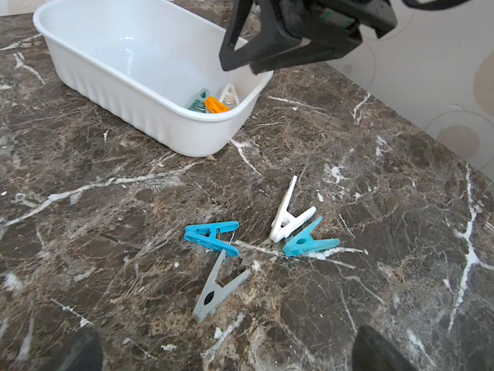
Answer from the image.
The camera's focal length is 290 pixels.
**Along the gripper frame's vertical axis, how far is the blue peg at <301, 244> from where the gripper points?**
down by 7.8cm

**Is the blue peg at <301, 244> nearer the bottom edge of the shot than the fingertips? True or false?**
false

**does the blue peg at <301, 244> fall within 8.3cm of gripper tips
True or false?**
false

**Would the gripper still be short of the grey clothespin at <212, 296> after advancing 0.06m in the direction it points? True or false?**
true

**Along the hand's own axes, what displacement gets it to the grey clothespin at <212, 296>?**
left by 0.9cm, down by 8.5cm, forward by 9.6cm

